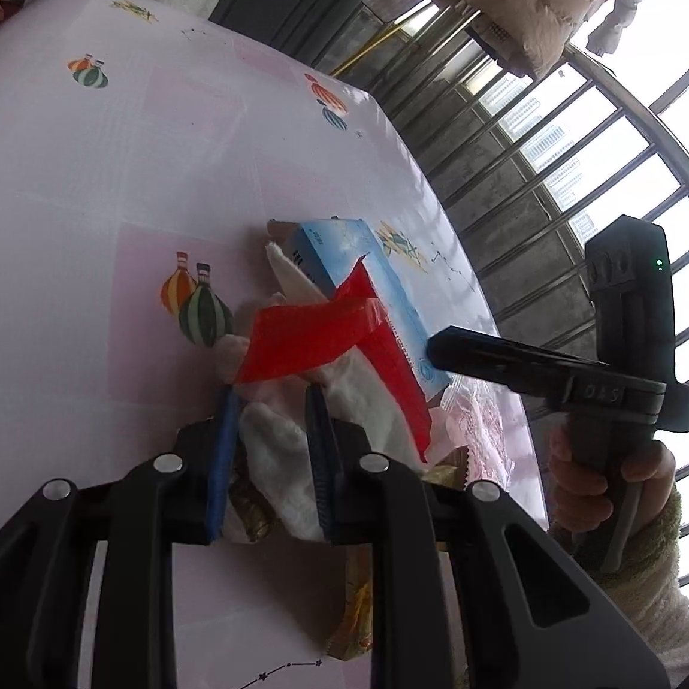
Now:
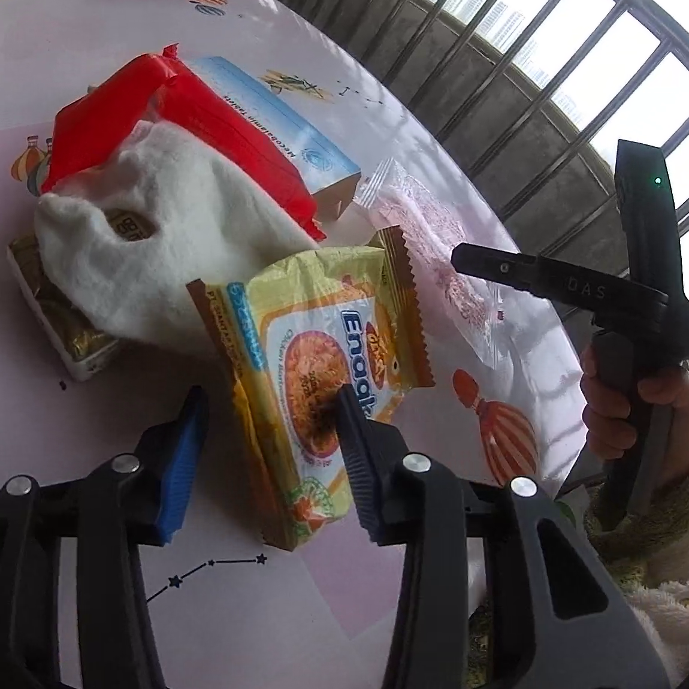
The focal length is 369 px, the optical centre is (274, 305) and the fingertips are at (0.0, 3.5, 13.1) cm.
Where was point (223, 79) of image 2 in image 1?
[367, 257]
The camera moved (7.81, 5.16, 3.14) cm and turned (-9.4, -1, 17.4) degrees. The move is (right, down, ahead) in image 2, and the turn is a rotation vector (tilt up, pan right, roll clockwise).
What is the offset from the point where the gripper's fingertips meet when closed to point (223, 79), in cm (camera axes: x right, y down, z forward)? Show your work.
In image 1: (367, 257)
Lens distortion: too large to triangulate
Depth by eye ~ 18.9 cm
Right of the camera ~ -3.1 cm
Down from the camera ~ -13.5 cm
Offset = (right, down, depth) - fingertips = (-3.1, -13.5, 18.9) - (0.0, 3.5, 13.1) = (-3.1, -17.0, 5.8) cm
Between the fingers? no
